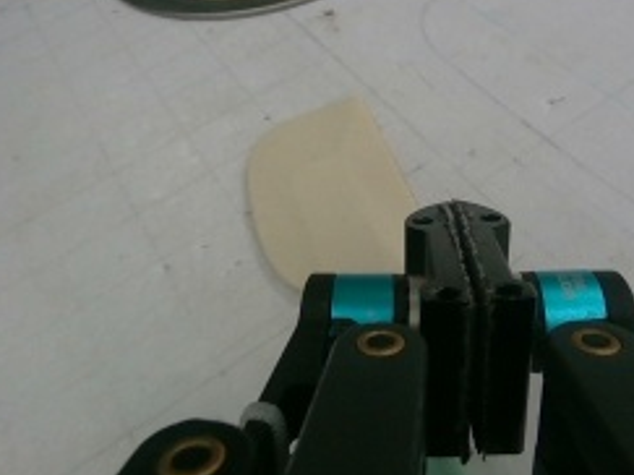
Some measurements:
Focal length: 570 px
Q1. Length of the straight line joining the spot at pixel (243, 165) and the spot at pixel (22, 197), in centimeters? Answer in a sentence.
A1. The spot at pixel (243, 165) and the spot at pixel (22, 197) sit about 6.9 centimeters from each other.

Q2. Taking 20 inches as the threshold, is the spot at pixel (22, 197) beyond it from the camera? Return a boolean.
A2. False

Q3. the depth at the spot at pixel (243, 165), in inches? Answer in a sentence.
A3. Relative to the camera, the spot at pixel (243, 165) sits at a depth of 6.7 inches.

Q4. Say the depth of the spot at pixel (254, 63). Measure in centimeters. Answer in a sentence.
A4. Relative to the camera, the spot at pixel (254, 63) sits at a depth of 19.8 centimeters.

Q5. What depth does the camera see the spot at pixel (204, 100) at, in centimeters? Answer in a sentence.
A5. The spot at pixel (204, 100) sits 19.2 centimeters from the camera.

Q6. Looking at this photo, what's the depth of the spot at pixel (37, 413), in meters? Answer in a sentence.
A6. The depth of the spot at pixel (37, 413) is 0.140 meters.

